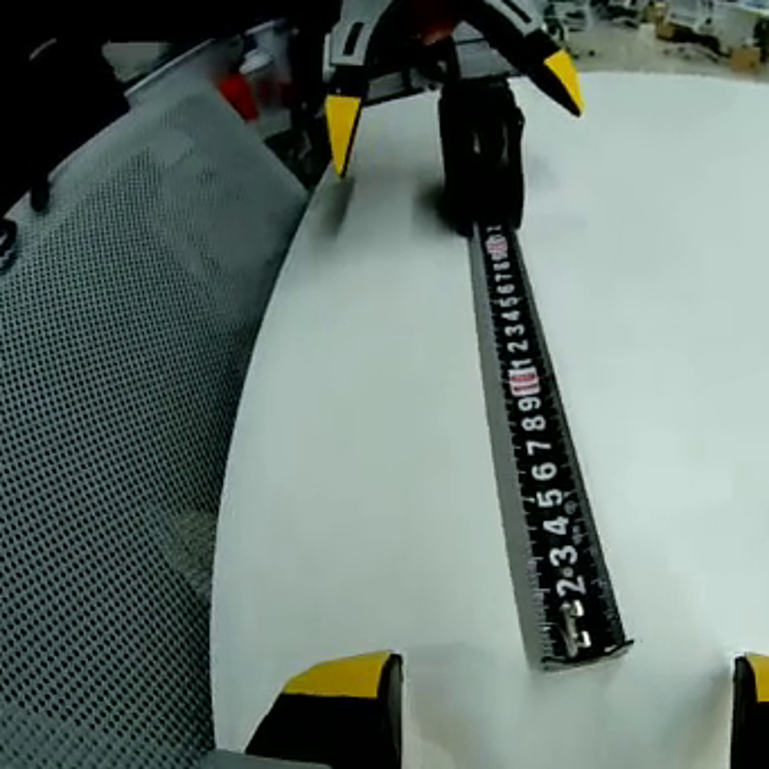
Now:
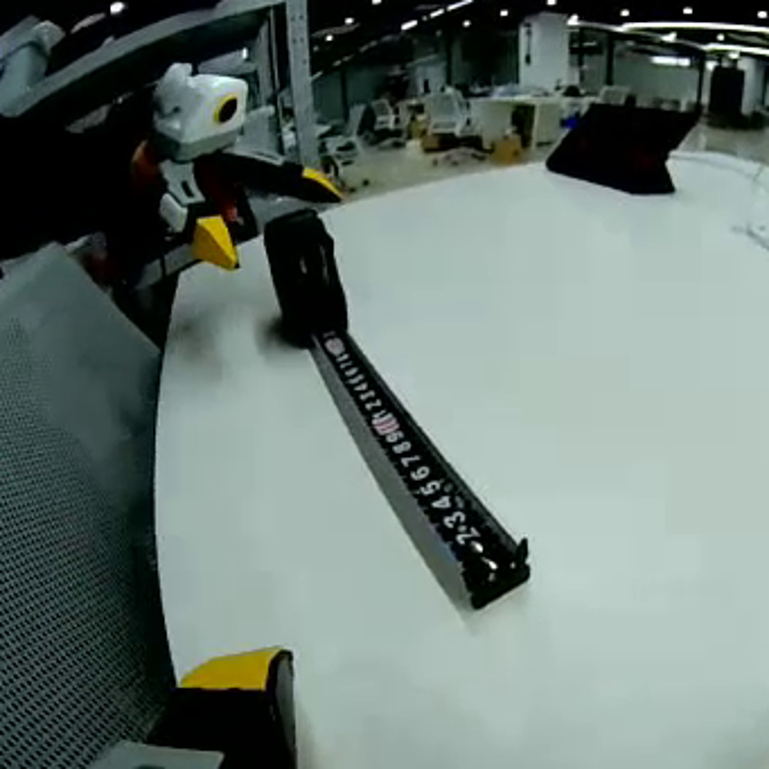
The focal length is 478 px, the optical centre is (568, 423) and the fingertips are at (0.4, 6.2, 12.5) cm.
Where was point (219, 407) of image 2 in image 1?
[348, 289]
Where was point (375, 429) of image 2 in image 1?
[509, 385]
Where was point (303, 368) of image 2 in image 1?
[454, 261]
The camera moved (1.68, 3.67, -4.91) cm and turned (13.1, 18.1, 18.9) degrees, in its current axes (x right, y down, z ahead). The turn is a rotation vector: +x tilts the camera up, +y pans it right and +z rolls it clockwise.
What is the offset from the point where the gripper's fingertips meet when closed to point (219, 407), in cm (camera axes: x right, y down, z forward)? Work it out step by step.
In image 1: (348, 289)
Lens distortion: too large to triangulate
Depth ≈ 23.8 cm
Right of the camera ≈ -21.5 cm
Down from the camera ≈ -1.0 cm
Offset = (right, down, depth) - fingertips = (-21.5, -1.0, 23.8) - (0.4, 6.2, 12.5) = (-21.9, -7.2, 11.3) cm
If I closed now, would that point be between the fingertips? no
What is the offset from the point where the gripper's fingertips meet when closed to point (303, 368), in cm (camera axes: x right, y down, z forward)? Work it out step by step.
In image 1: (454, 261)
Lens distortion: noticeable, but triangulation still works here
Without the rotation = (454, 261) rotated by (-13.1, -18.1, -18.9) degrees = (251, 436)
Parallax in y = 436 - 368 = 68 px
Pixels from centre = 436 - 423 = 13 px
Depth = (focal length × move down - pixels from centre × move ahead) / parallax = (478 × 3.67 - 13 × (-4.91)) / 68 = (1754.26 - (-63.83)) / 68 = 1818.09 / 68 = 26.7 cm
Right of the camera ≈ -16.7 cm
Down from the camera ≈ -3.5 cm
Offset = (right, down, depth) - fingertips = (-16.7, -3.5, 26.7) - (0.4, 6.2, 12.5) = (-17.1, -9.7, 14.2) cm
If I closed now, would that point be between the fingertips? no
